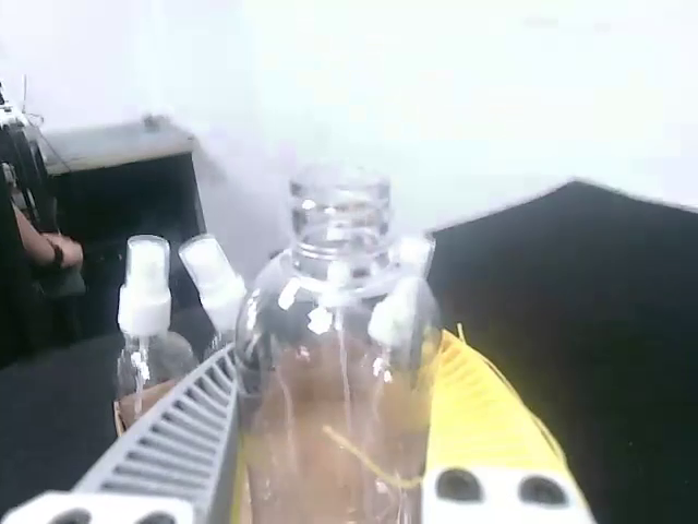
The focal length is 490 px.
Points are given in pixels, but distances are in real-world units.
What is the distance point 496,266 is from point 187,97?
1.68 m

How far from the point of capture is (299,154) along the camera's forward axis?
4.751ft

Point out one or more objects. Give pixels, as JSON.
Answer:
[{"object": "open bottle", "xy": [340, 213]}]

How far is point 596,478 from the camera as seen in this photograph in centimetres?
28.0

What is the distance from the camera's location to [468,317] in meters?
0.46

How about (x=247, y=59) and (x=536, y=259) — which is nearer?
(x=536, y=259)

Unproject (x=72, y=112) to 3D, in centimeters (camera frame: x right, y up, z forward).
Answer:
(-92.5, 49.4, 174.5)

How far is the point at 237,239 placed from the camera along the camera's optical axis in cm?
189.7

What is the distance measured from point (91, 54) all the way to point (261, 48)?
675 millimetres

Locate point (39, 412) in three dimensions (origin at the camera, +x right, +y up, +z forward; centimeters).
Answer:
(-21.6, -11.5, 36.2)

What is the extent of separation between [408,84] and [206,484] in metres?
1.02

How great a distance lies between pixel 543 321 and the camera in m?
0.44

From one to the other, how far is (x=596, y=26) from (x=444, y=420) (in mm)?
753

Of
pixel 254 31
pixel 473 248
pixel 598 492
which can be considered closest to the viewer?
pixel 598 492

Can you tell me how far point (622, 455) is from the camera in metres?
0.29

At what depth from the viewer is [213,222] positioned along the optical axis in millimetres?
1876

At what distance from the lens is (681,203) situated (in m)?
0.64

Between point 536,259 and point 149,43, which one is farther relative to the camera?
point 149,43
